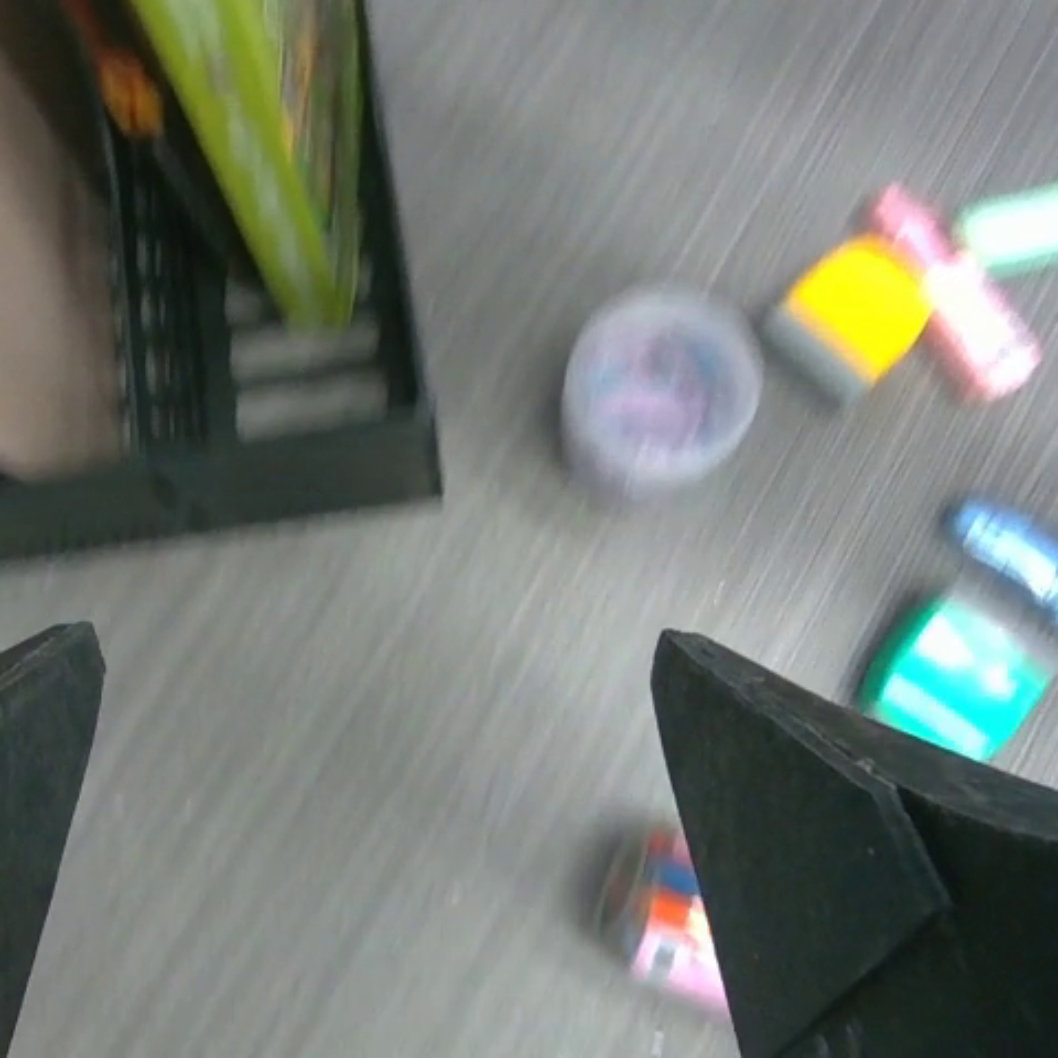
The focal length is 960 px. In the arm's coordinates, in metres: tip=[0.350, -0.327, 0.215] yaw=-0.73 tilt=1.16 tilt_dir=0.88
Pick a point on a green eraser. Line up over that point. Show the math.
Green eraser: pixel (957, 682)
Where the gripper would land: (432, 740)
Gap right in the picture ≈ 0.169 m
Gap up in the picture ≈ 0.014 m
Picture right, in the arm's axes = (cos(yaw), sin(yaw)) = (cos(-0.73), sin(-0.73)) = (0.745, -0.667)
Picture up, in the arm's axes = (-sin(yaw), cos(yaw)) = (0.667, 0.745)
Move = gap right × picture right + gap up × picture up = 0.169 × (0.745, -0.667) + 0.014 × (0.667, 0.745) = (0.135, -0.102) m
Goal = tip + move = (0.350, -0.327) + (0.135, -0.102) = (0.485, -0.429) m
Length of the move = √(0.135² + (-0.102)²) = 0.169 m
Lined up before the move (within 0.02 m)? 0.169 ≥ 0.02, so no
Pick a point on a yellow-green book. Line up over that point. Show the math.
Yellow-green book: pixel (256, 56)
Where the gripper would land: (432, 740)
Gap right in the picture ≈ -0.031 m
Gap up in the picture ≈ 0.149 m
Picture right, in the arm's axes = (cos(yaw), sin(yaw)) = (cos(-0.73), sin(-0.73)) = (0.745, -0.667)
Picture up, in the arm's axes = (-sin(yaw), cos(yaw)) = (0.667, 0.745)
Move = gap right × picture right + gap up × picture up = -0.031 × (0.745, -0.667) + 0.149 × (0.667, 0.745) = (0.076, 0.132) m
Goal = tip + move = (0.350, -0.327) + (0.076, 0.132) = (0.426, -0.195) m
Length of the move = √(0.076² + 0.132²) = 0.152 m
Lined up before the move (within 0.02 m)? 0.152 ≥ 0.02, so no
